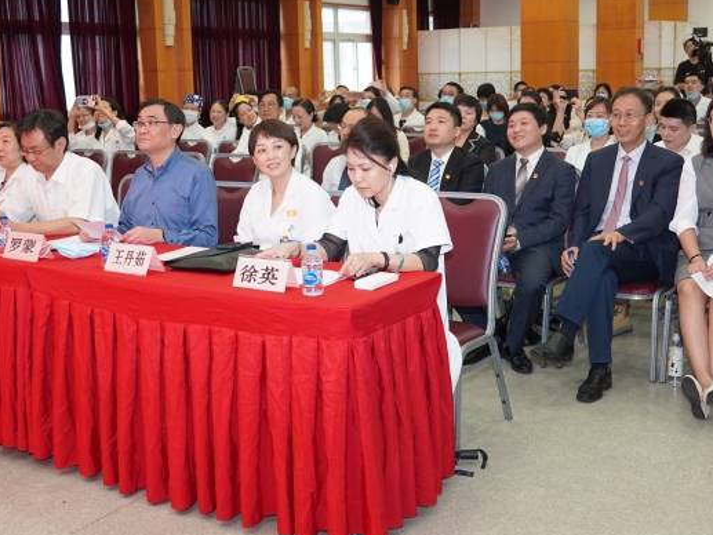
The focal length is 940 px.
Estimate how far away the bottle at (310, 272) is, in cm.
303.2
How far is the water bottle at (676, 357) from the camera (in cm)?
432.5
